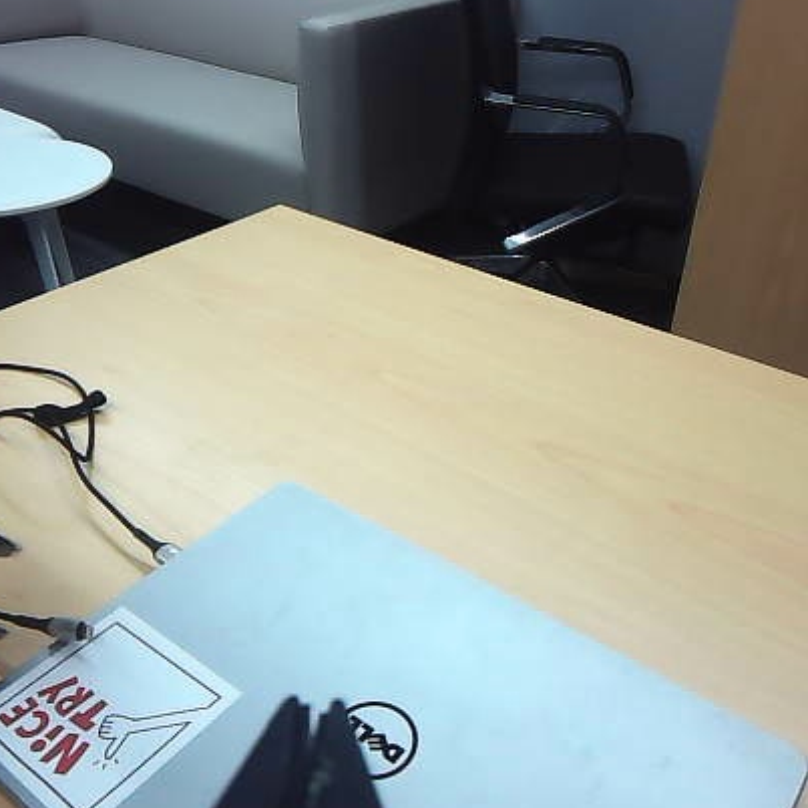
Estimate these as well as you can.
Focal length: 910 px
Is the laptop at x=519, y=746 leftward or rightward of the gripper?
right
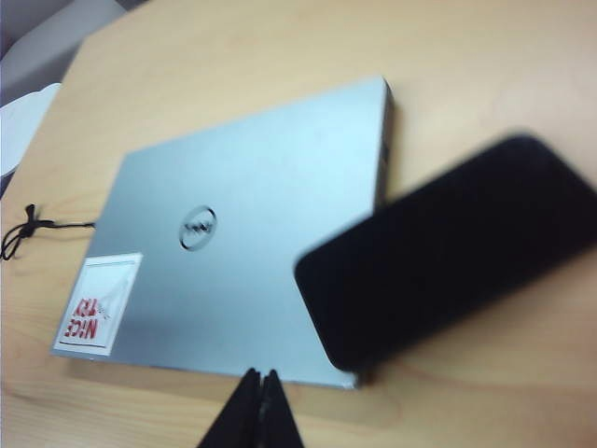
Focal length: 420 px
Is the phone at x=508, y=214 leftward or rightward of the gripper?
right
